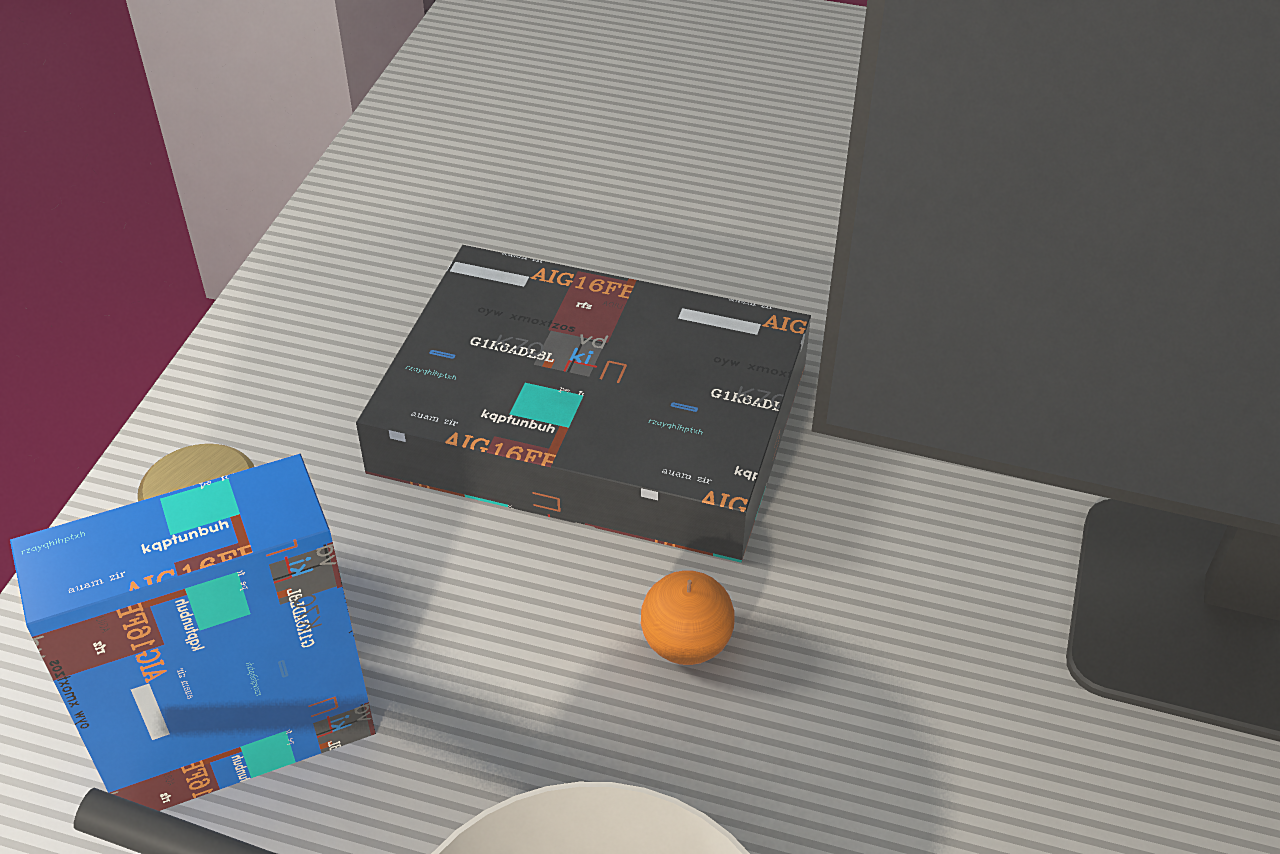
Of the point at column 702, row 731 and the point at column 78, row 252, the more distant from the viewpoint is the point at column 78, row 252.
Measured point to point, the box at column 590, row 400 and the point at column 185, row 474 are 28 cm apart.
The distance from the camera to the point at column 1152, row 627 is 99 cm.
The additional distance from the camera to the point at column 297, row 432, beyond the point at column 185, row 474, is 18 cm.
The depth of the box at column 590, row 400 is 107 cm.
In the real scene, the point at column 297, row 432 and the point at column 898, row 243 are separated by 49 cm, point to point.
For the point at column 898, row 243 versus the point at column 929, row 578, the deeper object is the point at column 929, row 578.
